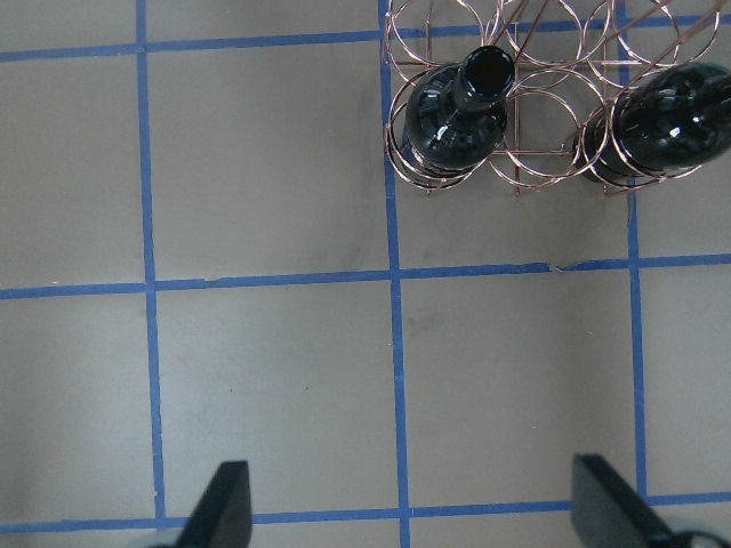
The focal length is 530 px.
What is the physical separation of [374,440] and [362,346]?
0.094 metres

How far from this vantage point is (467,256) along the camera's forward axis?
523 millimetres

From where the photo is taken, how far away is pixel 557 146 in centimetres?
52.0

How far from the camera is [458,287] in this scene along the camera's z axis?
52.4 cm

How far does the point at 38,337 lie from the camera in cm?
52.7

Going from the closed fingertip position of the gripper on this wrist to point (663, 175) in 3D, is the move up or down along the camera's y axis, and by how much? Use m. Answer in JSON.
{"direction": "up", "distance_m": 0.135}

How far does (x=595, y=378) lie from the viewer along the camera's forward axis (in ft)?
1.719

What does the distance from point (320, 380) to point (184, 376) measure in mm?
136

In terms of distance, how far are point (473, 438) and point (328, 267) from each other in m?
0.223

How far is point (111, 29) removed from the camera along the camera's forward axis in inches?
20.58

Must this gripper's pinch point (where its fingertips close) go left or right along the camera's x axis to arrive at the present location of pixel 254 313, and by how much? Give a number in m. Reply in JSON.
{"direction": "left", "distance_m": 0.128}

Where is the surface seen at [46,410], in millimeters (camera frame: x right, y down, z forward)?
(-328, 141, 528)

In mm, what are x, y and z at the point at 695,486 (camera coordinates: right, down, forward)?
(323, 217, 525)

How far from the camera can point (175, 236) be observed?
0.525m

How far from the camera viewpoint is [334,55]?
0.522 m

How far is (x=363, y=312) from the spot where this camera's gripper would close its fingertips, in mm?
366

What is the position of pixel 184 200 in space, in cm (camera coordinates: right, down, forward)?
(-18.7, -7.0, 52.4)

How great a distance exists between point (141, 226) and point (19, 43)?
0.723 feet

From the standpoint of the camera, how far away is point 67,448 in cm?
52.8

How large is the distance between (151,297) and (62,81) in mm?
233

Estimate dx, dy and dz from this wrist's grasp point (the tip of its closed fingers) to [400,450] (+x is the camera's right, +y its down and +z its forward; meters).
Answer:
(0.017, 0.119, 0.366)

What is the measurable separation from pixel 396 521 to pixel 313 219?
312mm
